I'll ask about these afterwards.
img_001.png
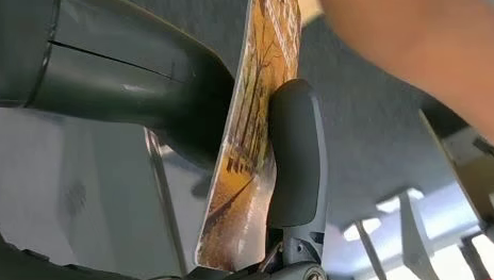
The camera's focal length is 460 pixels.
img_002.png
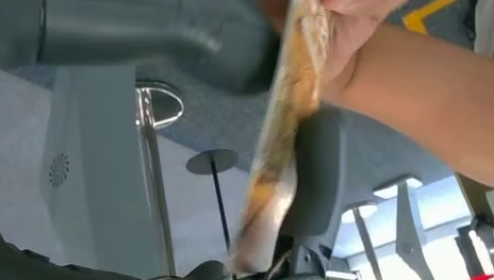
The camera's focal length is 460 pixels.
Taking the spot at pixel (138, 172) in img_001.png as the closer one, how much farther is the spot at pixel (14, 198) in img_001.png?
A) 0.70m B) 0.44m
A) 0.70m
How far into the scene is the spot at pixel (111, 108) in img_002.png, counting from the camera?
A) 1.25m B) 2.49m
A) 1.25m
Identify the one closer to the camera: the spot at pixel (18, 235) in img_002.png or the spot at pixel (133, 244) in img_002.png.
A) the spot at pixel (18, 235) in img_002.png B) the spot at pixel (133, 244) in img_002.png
B) the spot at pixel (133, 244) in img_002.png
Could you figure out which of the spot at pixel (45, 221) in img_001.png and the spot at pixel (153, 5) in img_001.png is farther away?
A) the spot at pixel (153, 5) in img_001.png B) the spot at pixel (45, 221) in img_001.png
B) the spot at pixel (45, 221) in img_001.png
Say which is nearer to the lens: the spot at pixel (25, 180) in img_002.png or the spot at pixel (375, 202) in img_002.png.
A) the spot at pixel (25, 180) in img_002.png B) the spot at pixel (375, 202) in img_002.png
A) the spot at pixel (25, 180) in img_002.png
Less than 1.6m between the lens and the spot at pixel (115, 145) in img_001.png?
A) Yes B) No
A) Yes
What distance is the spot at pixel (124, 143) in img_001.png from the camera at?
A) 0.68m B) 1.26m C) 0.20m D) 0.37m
B) 1.26m
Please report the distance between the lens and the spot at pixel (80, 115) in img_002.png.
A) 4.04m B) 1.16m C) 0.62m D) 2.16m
B) 1.16m
